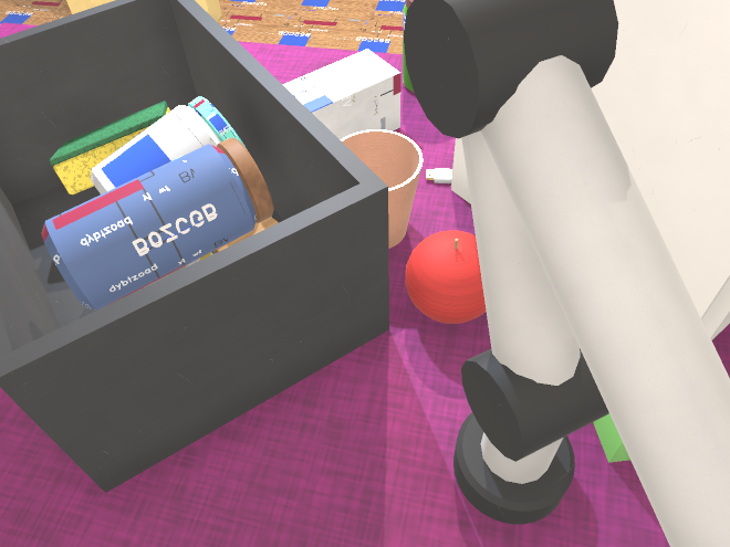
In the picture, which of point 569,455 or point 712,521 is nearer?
point 712,521

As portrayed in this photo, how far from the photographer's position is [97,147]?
566mm

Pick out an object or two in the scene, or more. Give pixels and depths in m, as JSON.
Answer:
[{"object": "box", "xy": [352, 94], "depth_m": 0.642}, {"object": "plug", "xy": [439, 175], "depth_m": 0.656}, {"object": "jar", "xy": [157, 222], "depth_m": 0.418}]

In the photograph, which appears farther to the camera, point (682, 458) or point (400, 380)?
point (400, 380)

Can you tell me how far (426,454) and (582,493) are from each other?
0.112 meters

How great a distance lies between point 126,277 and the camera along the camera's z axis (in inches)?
16.57

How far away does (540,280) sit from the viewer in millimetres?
301

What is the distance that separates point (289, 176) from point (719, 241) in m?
0.334

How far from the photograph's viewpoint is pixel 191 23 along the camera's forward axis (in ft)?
1.915

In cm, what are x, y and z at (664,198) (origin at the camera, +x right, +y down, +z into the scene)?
(21.3, -5.4, 44.8)

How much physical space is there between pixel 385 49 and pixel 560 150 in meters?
1.837

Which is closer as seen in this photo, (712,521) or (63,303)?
(712,521)

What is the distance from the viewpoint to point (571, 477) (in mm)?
423

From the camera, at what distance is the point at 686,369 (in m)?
0.236

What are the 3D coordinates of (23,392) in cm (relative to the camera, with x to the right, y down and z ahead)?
(-19.5, 6.8, 34.4)

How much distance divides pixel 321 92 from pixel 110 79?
22.1 cm

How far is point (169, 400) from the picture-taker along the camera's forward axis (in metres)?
0.427

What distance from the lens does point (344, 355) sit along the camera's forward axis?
1.726 ft
